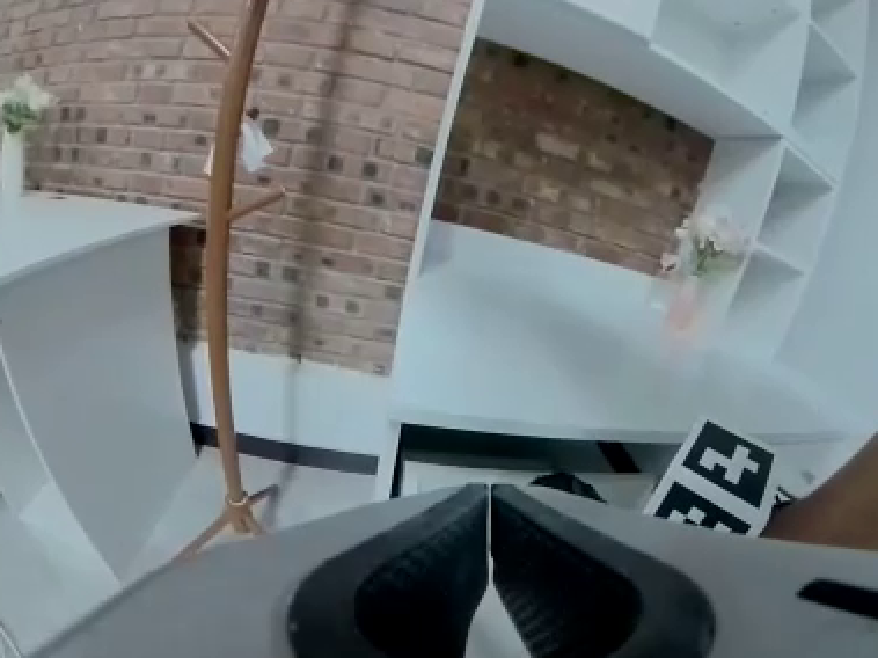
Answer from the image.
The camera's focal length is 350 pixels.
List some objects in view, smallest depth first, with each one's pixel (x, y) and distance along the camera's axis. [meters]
- white desk: [499, 334]; 0.451 m
- flower vase: [686, 304]; 0.759 m

